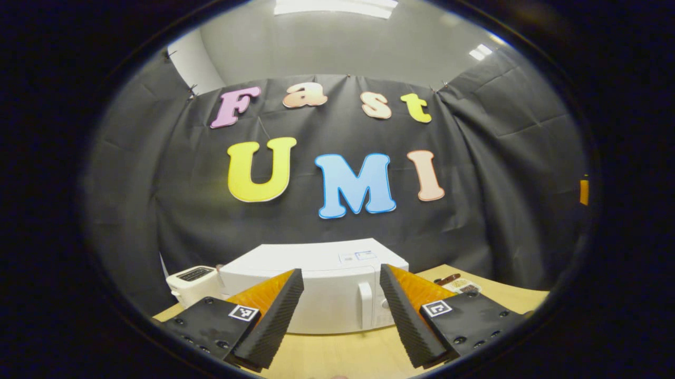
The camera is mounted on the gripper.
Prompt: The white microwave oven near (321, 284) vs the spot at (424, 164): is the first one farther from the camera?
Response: Nope.

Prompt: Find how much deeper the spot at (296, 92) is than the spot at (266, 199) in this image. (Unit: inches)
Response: 6.7

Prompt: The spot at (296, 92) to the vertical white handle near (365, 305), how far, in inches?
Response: 45.7

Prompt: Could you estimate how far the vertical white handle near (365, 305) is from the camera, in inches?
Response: 10.5

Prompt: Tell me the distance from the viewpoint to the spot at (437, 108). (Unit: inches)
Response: 38.7

